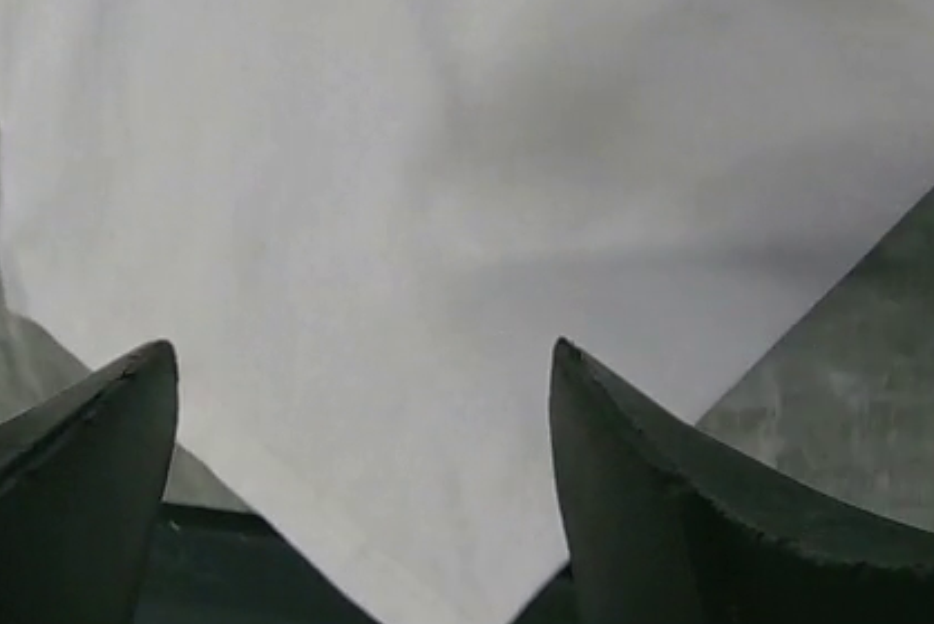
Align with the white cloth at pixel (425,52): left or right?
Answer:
right
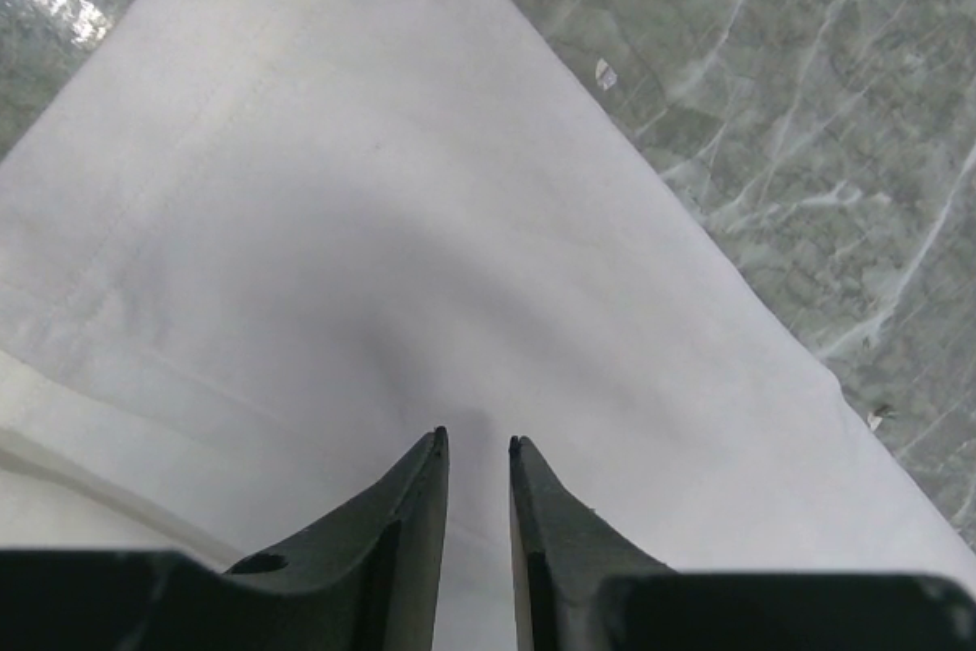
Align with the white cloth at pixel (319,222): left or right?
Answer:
left
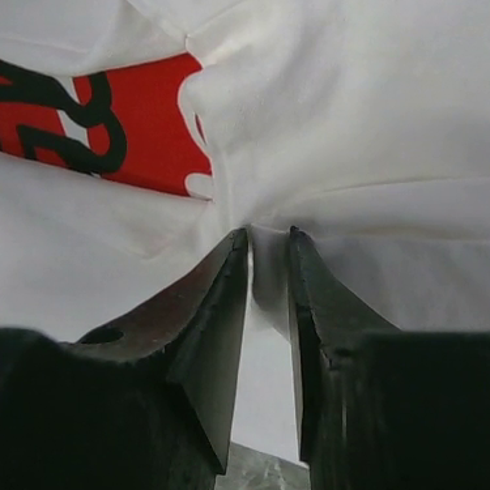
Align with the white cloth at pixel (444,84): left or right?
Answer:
right
